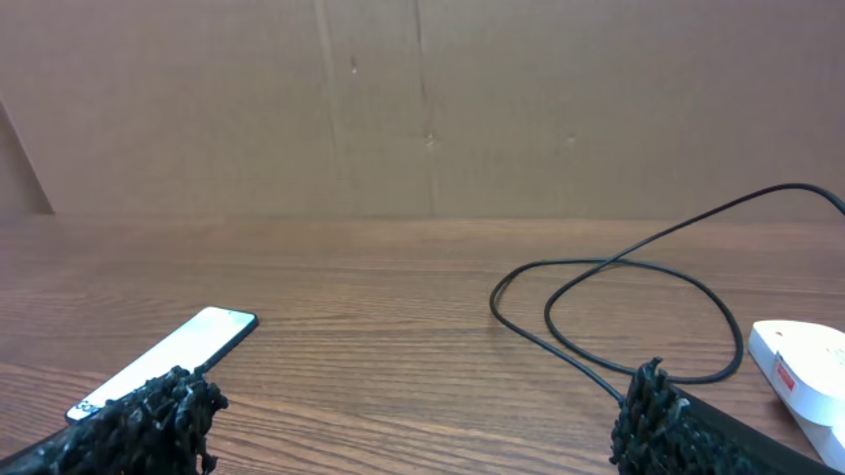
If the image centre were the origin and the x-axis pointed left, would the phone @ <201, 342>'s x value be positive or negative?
positive
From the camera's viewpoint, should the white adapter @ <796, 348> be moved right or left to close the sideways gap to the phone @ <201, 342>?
left
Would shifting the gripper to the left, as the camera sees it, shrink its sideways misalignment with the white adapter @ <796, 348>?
no
